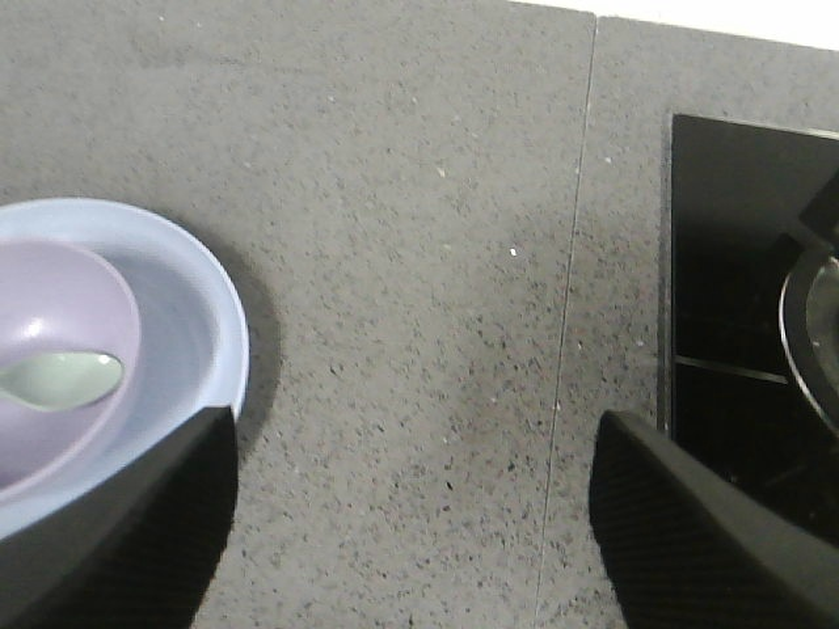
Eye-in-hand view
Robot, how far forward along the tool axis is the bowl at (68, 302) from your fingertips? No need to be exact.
~217 millimeters

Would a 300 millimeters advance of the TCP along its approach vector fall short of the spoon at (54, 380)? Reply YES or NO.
NO

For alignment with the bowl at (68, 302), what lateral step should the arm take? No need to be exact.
Left 181 millimeters

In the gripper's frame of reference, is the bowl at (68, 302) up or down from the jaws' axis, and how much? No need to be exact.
Down 55 millimeters

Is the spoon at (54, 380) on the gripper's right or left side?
Left

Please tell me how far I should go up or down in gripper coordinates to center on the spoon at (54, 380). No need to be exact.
Down 86 millimeters

